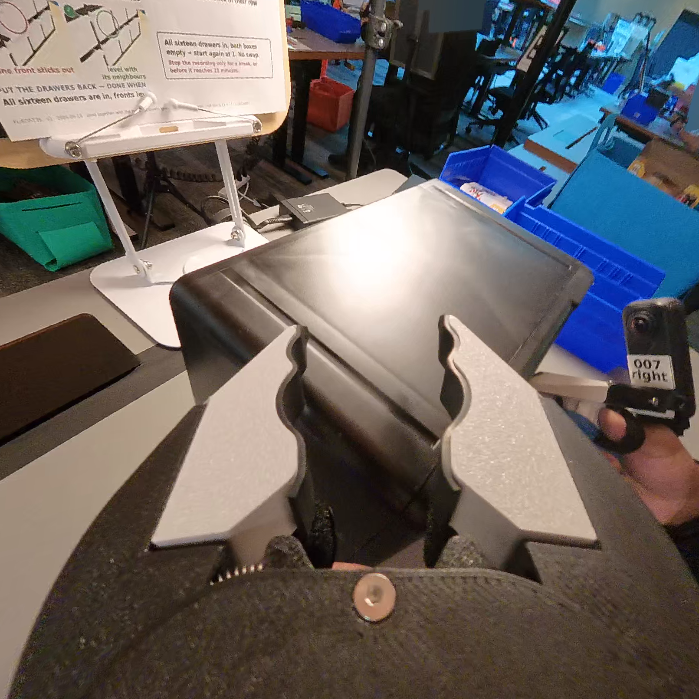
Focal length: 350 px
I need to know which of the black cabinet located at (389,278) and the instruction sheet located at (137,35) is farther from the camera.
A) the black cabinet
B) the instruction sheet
B
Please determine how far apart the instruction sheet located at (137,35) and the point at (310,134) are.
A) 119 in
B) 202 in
A
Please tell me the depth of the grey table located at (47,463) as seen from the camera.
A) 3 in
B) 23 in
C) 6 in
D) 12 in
D
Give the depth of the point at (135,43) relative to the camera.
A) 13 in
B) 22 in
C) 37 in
A
